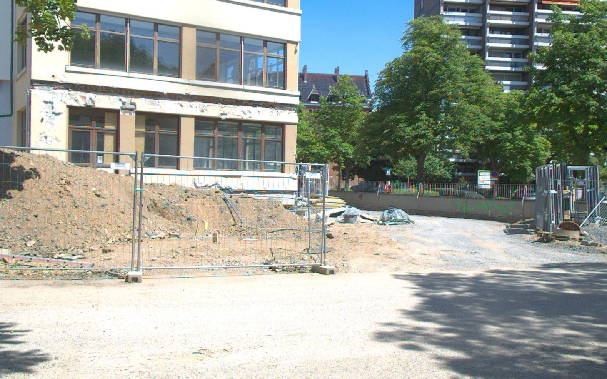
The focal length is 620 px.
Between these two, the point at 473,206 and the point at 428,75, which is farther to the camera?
the point at 428,75

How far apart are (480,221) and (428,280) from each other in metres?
20.4

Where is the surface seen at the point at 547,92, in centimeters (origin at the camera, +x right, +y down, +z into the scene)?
(1273, -480, 3199)

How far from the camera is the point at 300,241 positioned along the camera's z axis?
17.3 meters

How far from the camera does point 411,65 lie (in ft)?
139

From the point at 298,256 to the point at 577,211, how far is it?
18.3 meters

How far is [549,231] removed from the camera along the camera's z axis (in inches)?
780

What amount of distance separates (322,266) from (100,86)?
1999cm

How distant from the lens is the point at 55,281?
995cm

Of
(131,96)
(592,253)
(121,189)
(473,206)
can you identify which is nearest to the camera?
(592,253)

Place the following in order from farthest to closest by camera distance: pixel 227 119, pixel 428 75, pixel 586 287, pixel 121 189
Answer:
1. pixel 428 75
2. pixel 227 119
3. pixel 121 189
4. pixel 586 287

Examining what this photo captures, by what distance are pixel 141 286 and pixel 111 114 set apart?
20.9 metres

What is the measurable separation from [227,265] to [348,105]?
137ft

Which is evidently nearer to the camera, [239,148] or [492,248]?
[492,248]

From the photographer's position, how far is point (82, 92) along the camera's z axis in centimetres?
2821

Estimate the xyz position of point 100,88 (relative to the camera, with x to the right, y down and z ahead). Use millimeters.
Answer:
(-9190, -4374, 28532)

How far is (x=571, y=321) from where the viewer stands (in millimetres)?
7559

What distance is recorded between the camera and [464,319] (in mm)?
7647

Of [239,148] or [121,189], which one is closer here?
[121,189]

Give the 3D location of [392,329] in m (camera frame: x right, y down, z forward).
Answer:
(1.00, 1.51, 6.96)

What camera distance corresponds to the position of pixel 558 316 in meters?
7.87

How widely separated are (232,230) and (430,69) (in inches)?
1190

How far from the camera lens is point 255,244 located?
16.6 metres
